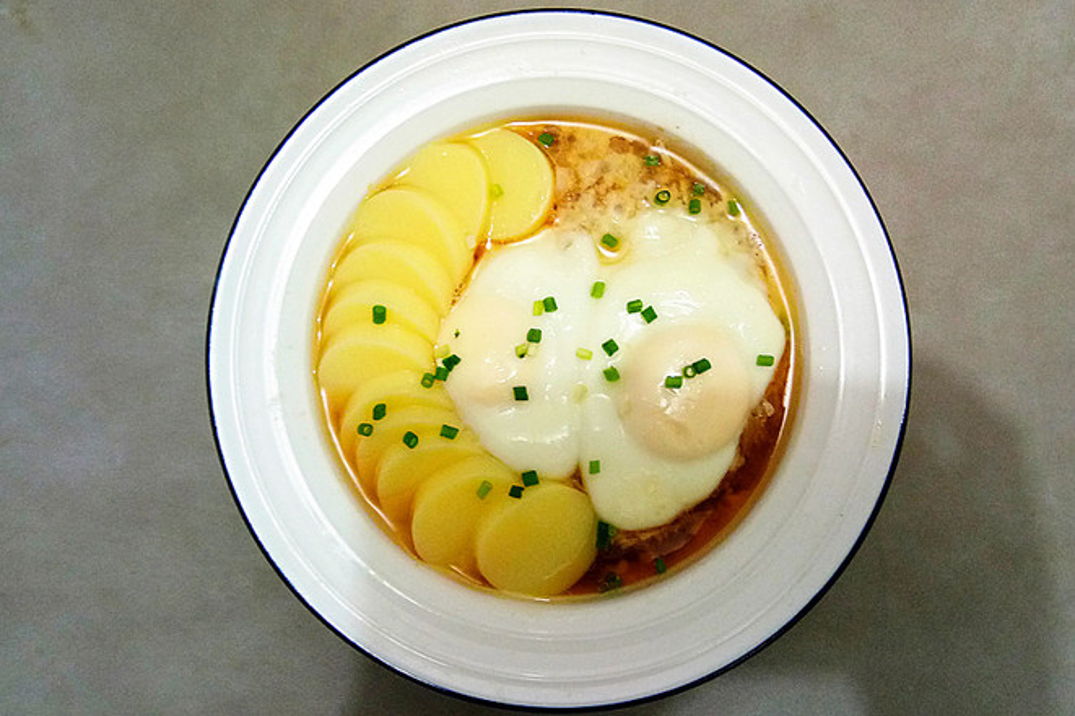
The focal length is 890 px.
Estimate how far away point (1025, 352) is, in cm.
32.9
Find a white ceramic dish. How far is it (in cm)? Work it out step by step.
Location: (623, 622)
Edges: (213, 314), (901, 412)
Size in pixels = √((901 - 213)² + (412 - 314)²) = 695 px
Physical size ≈ 21.8 cm
Depth = focal length × physical size / size in pixels = 890 × 21.8 / 695 = 27.9 cm
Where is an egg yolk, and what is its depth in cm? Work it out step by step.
Location: (692, 397)
Edges: (661, 454), (709, 326)
Size in pixels = √((709 - 661)² + (454 - 326)²) = 137 px
Physical size ≈ 4.4 cm
Depth = focal length × physical size / size in pixels = 890 × 4.4 / 137 = 28.6 cm
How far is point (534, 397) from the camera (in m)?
0.290
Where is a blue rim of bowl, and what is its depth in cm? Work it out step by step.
Location: (776, 633)
Edges: (347, 77), (776, 638)
Size in pixels = √((776 - 347)² + (638 - 77)²) = 706 px
Physical size ≈ 21.4 cm
Depth = focal length × physical size / size in pixels = 890 × 21.4 / 706 = 27.0 cm
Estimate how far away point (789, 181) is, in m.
0.282
